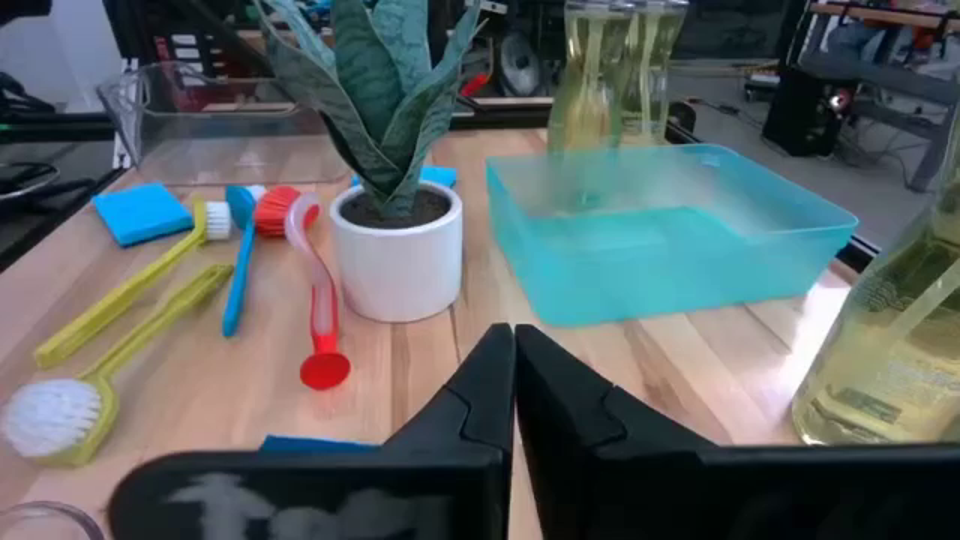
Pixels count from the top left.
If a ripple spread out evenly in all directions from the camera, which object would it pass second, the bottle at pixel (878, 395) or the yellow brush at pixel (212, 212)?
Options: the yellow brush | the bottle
the yellow brush
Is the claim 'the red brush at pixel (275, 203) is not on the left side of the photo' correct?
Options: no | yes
no
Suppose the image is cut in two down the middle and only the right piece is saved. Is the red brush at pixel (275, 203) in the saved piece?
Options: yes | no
no
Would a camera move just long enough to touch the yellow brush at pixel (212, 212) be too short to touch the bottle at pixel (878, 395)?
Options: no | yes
no
